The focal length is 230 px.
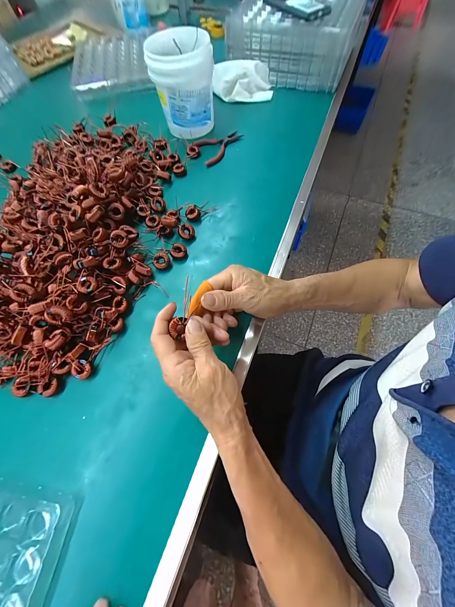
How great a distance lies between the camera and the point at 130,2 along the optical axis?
27.18 inches

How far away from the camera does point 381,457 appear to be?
0.199 metres

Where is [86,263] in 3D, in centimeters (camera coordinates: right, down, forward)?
(-19.6, -5.6, 32.4)

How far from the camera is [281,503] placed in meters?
0.229

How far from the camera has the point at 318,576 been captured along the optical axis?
20.6 cm

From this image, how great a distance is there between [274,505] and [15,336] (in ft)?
1.169

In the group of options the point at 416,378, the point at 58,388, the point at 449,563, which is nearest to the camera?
the point at 449,563

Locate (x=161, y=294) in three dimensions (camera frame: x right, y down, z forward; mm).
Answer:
(-103, -14, 363)

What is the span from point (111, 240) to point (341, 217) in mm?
1338

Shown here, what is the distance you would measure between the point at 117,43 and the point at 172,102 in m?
0.417

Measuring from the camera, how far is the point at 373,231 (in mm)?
1278

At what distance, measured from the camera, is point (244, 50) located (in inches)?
21.51

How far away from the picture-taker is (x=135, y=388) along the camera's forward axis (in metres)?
0.307

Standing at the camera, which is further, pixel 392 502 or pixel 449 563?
pixel 392 502

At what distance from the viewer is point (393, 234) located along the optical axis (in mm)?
1250

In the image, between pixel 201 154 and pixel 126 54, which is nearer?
pixel 201 154

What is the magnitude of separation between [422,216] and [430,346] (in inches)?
59.01

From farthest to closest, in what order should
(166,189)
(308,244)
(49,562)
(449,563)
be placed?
(308,244) > (166,189) > (49,562) > (449,563)

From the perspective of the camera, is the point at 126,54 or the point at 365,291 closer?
the point at 365,291

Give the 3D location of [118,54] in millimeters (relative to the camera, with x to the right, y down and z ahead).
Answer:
(-292, -668, 628)

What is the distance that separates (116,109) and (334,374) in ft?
2.449

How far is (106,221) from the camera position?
37.8cm

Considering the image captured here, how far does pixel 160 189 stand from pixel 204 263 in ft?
0.606
